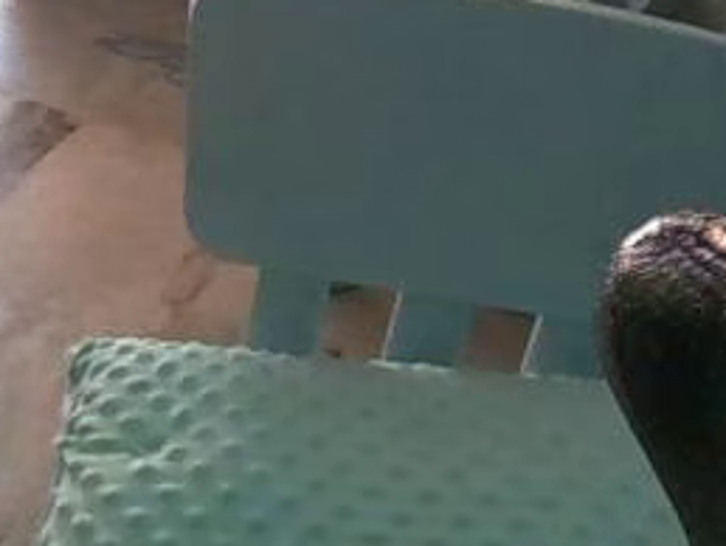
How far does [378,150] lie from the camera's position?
70.9 centimetres

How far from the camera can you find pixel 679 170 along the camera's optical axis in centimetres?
74.2

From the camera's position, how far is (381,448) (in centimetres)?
64.0

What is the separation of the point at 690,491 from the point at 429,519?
0.523 meters

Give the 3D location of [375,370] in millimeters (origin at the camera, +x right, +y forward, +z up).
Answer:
(7, 711, -58)

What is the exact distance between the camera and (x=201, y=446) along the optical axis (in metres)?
0.617

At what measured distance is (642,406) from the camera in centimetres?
10.4

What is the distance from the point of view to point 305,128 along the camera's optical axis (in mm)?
696

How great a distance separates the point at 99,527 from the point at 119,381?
4.30 inches

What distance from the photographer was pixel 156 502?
0.588m

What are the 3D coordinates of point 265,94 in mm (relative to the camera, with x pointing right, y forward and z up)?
(-58, 682, 108)

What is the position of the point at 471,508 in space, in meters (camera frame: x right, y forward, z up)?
(0.054, 0.617, -0.121)

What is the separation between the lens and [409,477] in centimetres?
62.8

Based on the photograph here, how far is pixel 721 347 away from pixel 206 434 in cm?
55.2

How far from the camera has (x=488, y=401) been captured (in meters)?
0.698
